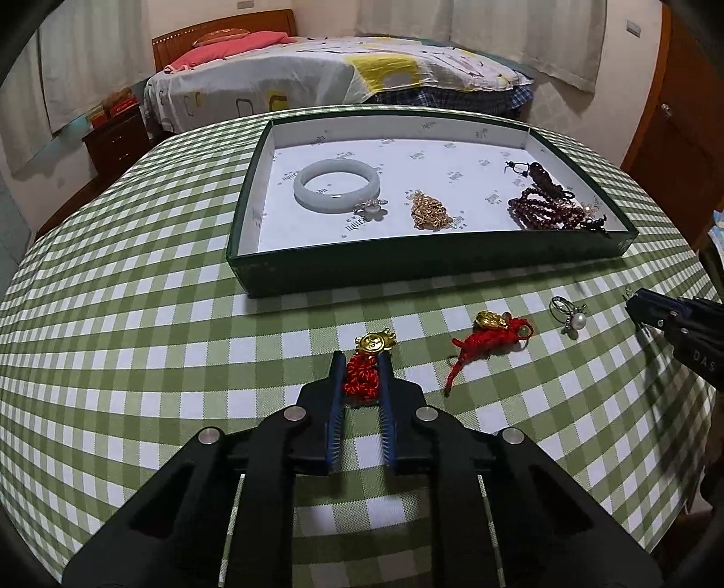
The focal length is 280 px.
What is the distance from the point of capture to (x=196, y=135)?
37.3 cm

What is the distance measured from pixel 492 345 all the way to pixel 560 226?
5.83 inches

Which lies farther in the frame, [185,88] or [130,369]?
[185,88]

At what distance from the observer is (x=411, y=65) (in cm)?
47.7

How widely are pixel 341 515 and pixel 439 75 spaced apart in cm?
86.0

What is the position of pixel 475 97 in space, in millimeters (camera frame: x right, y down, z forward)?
(408, -701, 764)

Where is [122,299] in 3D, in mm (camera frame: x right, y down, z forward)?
(-177, 5, 148)

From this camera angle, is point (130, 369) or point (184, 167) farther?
point (184, 167)

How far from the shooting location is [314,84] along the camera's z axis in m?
0.46

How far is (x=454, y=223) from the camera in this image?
0.19m

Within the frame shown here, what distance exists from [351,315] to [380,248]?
0.04m

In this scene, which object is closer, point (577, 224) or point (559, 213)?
point (577, 224)

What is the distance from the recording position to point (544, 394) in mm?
118

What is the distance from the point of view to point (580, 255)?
0.565 feet

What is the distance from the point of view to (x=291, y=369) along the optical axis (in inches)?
5.05

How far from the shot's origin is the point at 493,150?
0.931ft

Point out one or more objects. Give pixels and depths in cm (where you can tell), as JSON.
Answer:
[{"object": "gold chain", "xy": [430, 212]}, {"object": "gold charm", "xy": [375, 342], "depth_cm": 13.2}, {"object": "green tray", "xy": [407, 267], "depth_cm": 15.1}, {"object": "small brooch", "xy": [371, 208], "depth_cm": 19.2}, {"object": "pale bangle", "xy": [337, 184]}, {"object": "pearl ring", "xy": [571, 315]}]

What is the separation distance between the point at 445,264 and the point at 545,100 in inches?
70.38
